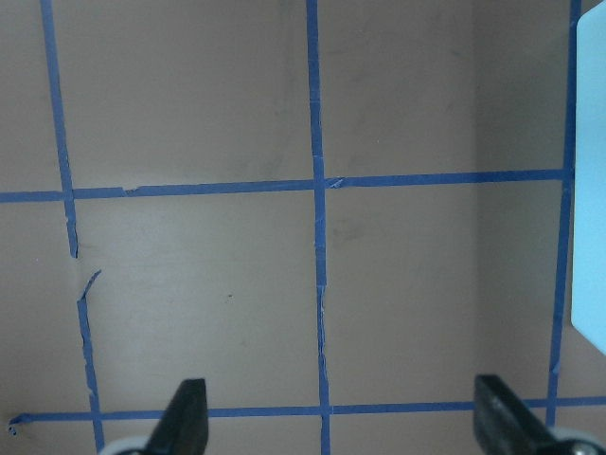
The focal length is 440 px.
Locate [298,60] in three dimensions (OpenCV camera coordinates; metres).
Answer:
(-0.006, -0.155, 0.409)

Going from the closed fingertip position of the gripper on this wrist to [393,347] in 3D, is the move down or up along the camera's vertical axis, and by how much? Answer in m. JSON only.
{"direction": "down", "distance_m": 0.067}

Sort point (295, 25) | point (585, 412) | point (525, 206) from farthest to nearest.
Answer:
point (585, 412)
point (525, 206)
point (295, 25)

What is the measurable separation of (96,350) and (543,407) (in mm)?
478

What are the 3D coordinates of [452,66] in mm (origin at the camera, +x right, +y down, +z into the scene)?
(136, -149, 408)

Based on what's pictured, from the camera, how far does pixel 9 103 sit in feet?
1.377

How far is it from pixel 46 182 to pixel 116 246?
9.2 centimetres

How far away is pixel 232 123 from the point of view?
420mm

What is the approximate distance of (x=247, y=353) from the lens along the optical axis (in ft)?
1.513

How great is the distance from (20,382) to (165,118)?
1.068ft

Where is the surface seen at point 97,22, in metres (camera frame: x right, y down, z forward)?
(-0.192, -0.190, 0.406)

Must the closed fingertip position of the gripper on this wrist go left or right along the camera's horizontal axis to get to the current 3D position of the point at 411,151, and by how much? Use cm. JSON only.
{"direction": "right", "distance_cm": 9.0}

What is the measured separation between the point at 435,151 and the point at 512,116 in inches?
3.09

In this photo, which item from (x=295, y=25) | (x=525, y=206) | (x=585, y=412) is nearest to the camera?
(x=295, y=25)

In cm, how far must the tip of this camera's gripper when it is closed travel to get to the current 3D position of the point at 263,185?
29.2

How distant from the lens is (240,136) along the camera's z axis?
0.422m

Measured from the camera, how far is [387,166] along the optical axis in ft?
1.395

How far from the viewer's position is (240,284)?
448mm

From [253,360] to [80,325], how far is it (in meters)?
0.183

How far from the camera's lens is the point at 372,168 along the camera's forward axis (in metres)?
0.426

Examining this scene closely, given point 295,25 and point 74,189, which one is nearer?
point 295,25

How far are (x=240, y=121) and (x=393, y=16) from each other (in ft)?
0.559

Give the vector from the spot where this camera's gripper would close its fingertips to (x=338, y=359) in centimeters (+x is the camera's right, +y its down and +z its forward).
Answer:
(2.3, 8.1, 30.1)

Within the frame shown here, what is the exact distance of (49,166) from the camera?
0.429 m

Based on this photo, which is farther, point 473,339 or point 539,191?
point 473,339

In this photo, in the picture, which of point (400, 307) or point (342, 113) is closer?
point (342, 113)

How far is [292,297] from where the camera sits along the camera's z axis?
45.0 centimetres
